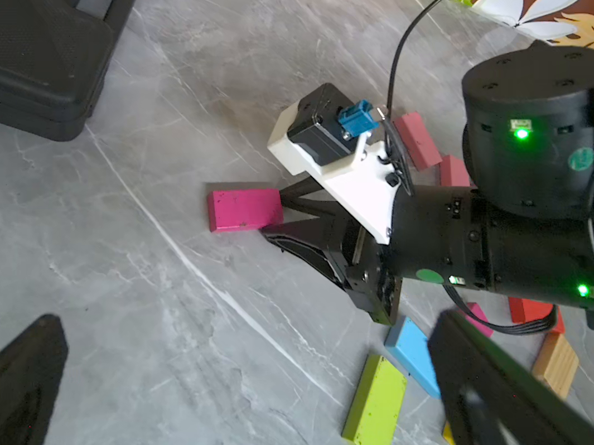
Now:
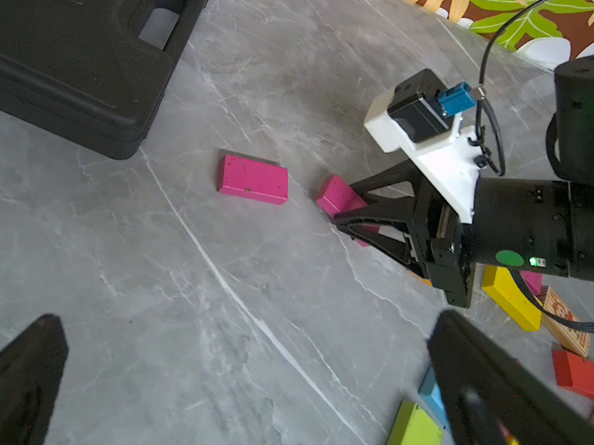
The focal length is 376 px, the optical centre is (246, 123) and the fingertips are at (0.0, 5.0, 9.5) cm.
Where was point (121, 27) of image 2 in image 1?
out of view
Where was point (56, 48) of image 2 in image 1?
out of view
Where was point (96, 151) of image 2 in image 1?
[35, 134]
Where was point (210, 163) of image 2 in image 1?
[165, 139]
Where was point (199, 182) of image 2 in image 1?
[154, 158]
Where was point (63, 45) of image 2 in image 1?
out of view
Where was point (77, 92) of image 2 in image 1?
[2, 70]
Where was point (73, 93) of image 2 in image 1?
out of view
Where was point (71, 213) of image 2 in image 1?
[12, 203]
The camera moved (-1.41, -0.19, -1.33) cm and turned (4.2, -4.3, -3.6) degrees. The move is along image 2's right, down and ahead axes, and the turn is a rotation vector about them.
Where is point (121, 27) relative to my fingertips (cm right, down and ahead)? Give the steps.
Same point in image 1: out of view, so can't triangulate
Estimated depth ~ 27.5 cm
Right of the camera ~ -9.1 cm
Down from the camera ~ -6.6 cm
From the fingertips = (right, down, depth) - fingertips = (-9.1, -6.6, 27.5) - (0.0, 5.0, 9.5) = (-9.1, -11.6, 18.0) cm
Between the fingers? no
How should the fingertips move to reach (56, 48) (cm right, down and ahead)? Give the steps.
Same point in image 1: out of view, so can't triangulate
Estimated depth ~ 24.7 cm
Right of the camera ~ -12.5 cm
Down from the camera ~ -4.6 cm
From the fingertips = (right, down, depth) - fingertips = (-12.5, -4.6, 24.7) - (0.0, 5.0, 9.5) = (-12.5, -9.6, 15.2) cm
Between the fingers? no
